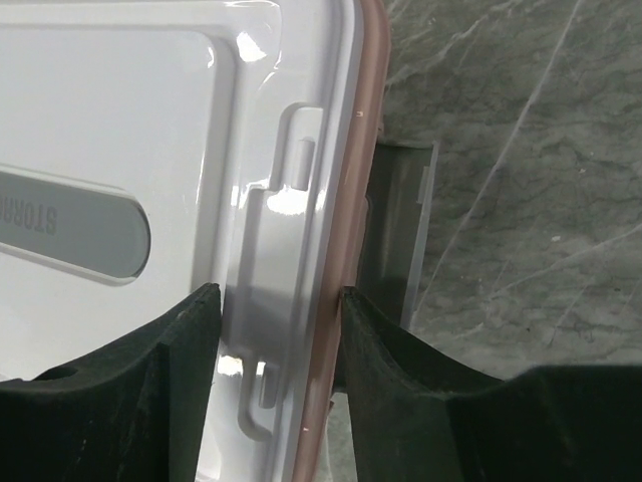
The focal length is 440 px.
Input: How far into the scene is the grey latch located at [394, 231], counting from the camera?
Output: around 157 millimeters
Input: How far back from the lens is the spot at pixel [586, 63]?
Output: around 246 millimeters
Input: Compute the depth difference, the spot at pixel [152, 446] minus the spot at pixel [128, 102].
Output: around -83 millimeters
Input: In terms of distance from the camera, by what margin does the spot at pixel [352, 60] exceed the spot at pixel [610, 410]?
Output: around 99 millimeters
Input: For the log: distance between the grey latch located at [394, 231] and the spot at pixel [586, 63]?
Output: around 176 millimeters
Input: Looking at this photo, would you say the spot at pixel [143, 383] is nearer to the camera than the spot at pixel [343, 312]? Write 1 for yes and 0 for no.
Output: 1
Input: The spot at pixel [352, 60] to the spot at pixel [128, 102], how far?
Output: around 86 millimeters
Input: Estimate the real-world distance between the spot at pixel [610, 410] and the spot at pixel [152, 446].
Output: around 71 millimeters
